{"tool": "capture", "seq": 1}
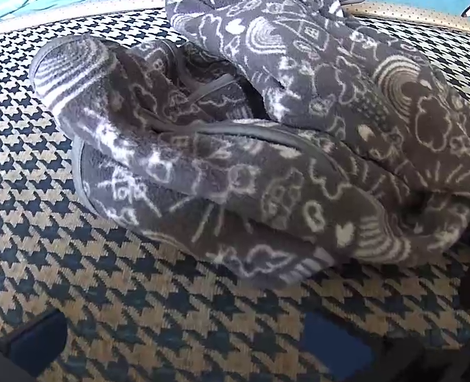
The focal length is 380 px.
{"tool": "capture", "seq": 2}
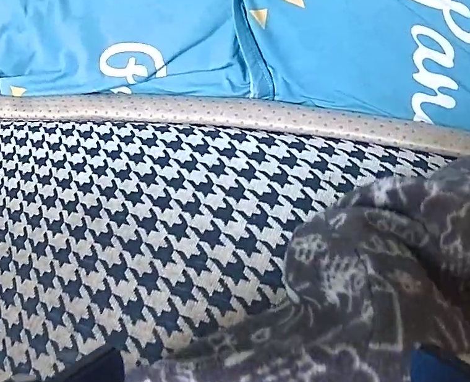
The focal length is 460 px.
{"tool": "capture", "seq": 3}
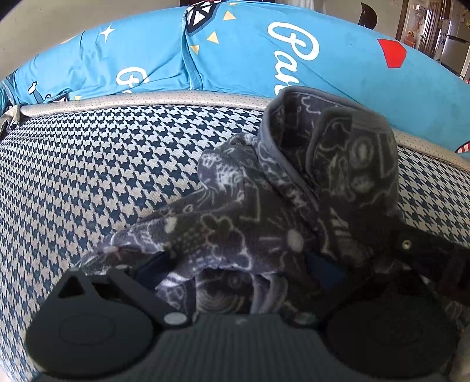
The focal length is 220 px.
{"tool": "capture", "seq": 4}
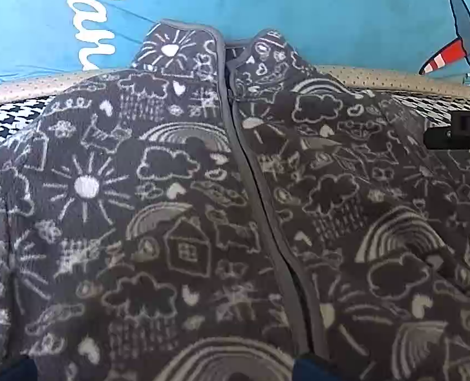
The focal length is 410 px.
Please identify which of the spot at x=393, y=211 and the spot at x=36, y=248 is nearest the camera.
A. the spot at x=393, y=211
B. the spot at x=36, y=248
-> B
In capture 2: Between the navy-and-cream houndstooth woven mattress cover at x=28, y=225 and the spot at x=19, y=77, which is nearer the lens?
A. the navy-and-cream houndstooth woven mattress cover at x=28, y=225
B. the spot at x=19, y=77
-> A
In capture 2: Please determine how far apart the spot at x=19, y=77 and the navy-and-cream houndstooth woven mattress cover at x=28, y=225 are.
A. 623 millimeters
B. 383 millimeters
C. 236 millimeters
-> C
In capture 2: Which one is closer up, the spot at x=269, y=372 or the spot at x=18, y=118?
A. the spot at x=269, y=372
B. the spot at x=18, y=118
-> A
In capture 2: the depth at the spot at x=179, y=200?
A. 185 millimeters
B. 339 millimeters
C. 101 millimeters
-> B
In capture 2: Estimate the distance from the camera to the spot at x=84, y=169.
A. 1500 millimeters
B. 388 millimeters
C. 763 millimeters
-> B
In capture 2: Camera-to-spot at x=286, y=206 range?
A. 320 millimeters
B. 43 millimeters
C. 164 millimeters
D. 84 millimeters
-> A
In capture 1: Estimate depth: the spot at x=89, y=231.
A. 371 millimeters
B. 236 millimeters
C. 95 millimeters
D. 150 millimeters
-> B
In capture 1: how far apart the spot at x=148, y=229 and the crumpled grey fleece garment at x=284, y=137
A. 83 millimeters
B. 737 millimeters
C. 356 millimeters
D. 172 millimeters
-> A
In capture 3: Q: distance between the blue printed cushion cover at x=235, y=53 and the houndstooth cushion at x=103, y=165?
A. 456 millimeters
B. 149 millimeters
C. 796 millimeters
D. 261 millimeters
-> D
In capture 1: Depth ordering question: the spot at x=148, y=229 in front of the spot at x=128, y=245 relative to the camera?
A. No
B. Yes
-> B
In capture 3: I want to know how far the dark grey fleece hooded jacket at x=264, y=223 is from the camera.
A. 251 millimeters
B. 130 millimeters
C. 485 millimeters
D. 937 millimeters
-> B
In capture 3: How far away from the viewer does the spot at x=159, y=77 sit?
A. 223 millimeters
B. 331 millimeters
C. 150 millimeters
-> B
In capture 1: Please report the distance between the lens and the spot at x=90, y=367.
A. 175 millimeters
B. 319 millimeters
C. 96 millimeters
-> A
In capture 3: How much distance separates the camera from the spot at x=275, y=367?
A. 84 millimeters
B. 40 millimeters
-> B
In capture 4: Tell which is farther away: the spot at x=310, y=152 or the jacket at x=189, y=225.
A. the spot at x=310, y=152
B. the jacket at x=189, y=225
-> A
